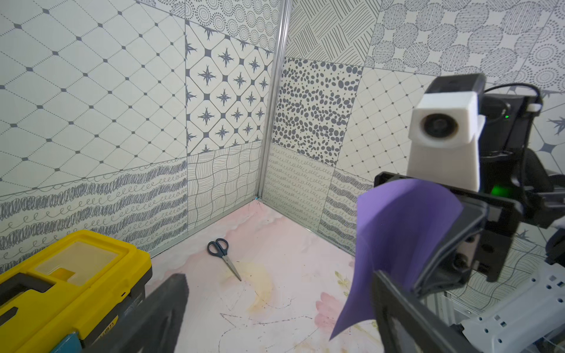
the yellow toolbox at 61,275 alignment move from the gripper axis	left: 14.3 inches / down: 8.1 inches
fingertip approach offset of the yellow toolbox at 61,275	6.3 inches
